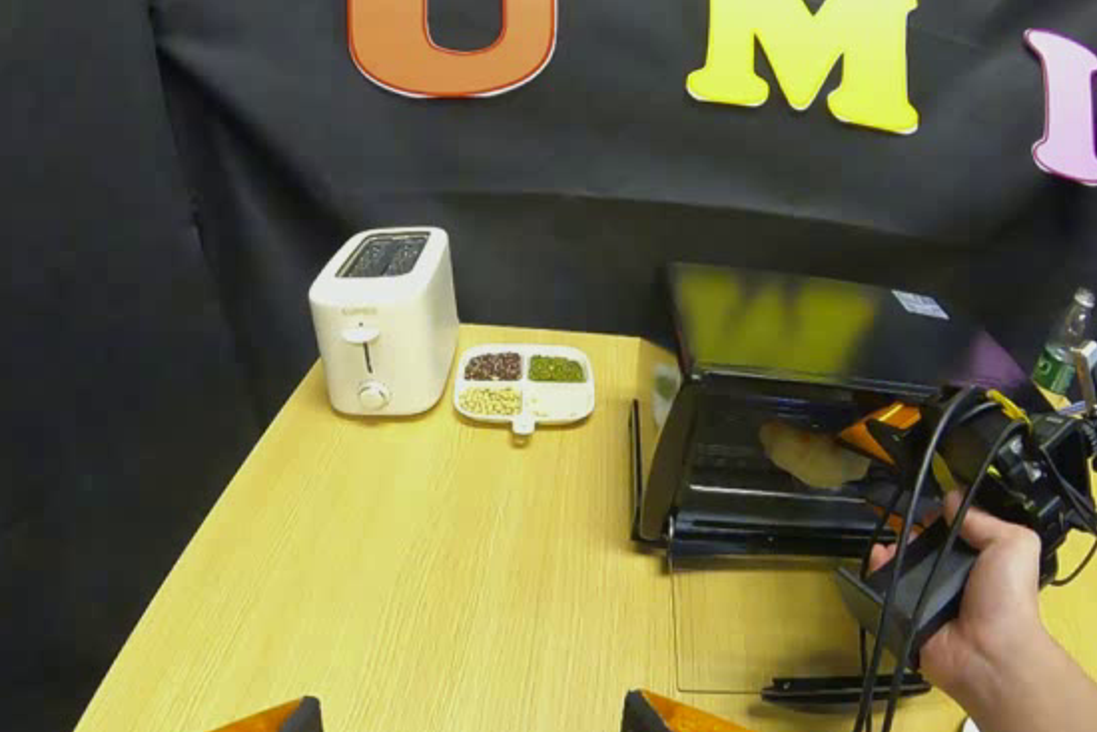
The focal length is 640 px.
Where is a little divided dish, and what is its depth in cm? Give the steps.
Position in the image: (521, 383)
Edges: (455, 389), (593, 389)
Apparent span = 593 - 455 = 138 px
Actual span ~ 14.4 cm
Distance = focal length * actual span / apparent span = 640 * 14.4 / 138 = 66.8 cm
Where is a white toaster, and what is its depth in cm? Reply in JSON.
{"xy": [379, 294], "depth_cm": 55.3}
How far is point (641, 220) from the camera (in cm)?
75.9
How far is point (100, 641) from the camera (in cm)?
71.0
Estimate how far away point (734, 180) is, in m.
0.714
